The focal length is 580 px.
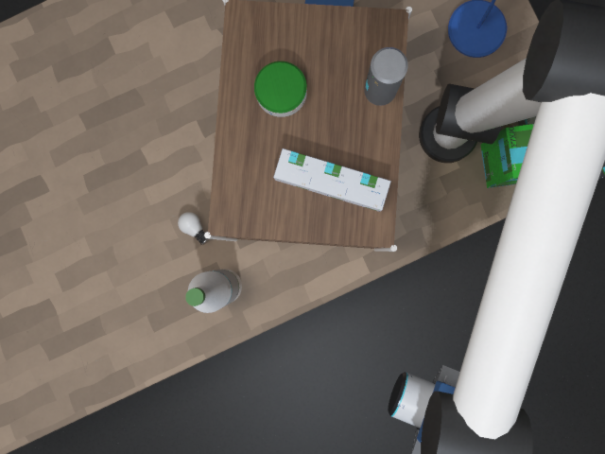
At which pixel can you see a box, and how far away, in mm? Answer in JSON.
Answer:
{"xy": [506, 155], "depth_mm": 1105}

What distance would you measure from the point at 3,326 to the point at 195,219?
491 mm

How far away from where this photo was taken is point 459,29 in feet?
4.114

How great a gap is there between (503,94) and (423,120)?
507 millimetres

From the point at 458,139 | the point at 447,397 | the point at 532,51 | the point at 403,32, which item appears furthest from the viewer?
the point at 458,139

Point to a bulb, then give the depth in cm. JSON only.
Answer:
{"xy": [192, 227], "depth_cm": 123.1}

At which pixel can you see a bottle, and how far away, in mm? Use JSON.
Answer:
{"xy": [214, 289], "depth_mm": 1038}

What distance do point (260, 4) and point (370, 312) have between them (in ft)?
3.951

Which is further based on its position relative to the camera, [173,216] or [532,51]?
[173,216]

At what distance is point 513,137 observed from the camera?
42.73 inches

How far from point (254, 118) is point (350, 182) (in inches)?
7.68

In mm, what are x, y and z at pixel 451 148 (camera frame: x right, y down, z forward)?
(312, -165, 1218)

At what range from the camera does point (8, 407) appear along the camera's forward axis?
127.0 centimetres

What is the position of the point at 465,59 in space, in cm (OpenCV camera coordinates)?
(35.6, -36.6, 126.9)

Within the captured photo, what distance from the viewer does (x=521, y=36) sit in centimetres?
126.7

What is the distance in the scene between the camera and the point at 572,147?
54.1 centimetres

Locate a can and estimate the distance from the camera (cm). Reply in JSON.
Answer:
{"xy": [281, 89], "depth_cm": 93.0}

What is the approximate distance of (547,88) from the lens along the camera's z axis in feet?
1.738

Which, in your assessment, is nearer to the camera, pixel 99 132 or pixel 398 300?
pixel 99 132

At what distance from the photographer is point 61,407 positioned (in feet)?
4.153

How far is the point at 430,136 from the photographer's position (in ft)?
4.033
